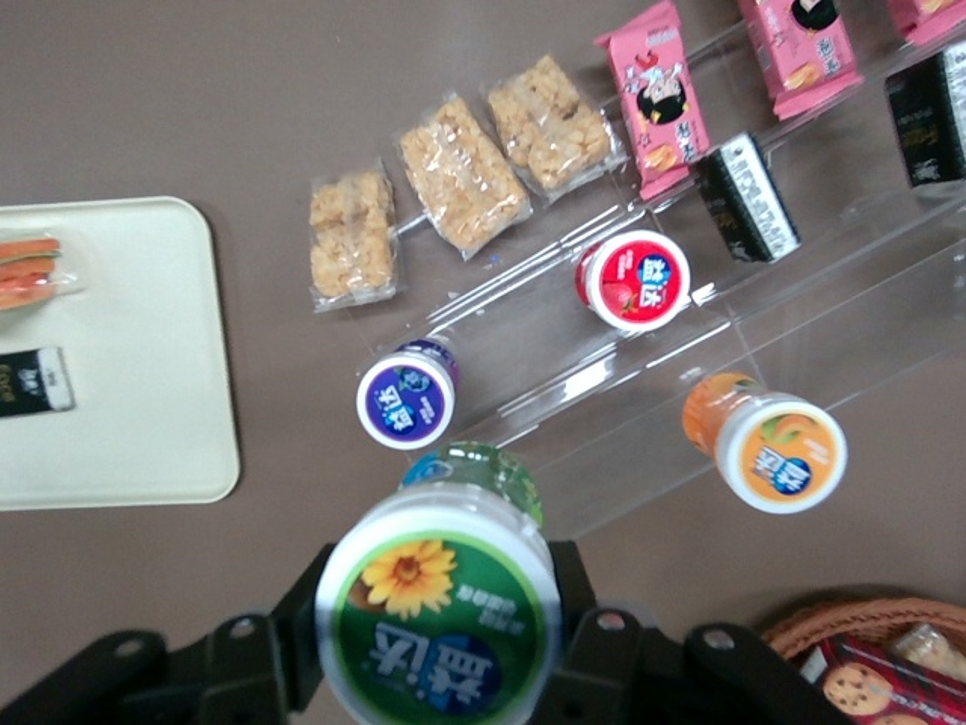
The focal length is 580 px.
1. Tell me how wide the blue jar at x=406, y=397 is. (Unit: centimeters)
5.8 cm or so.
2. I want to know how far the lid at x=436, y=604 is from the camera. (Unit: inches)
Estimated at 4.7 in.
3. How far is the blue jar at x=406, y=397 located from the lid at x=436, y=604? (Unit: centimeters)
It's about 21.5 cm.
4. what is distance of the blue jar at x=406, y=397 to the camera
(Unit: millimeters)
About 329 mm from the camera.
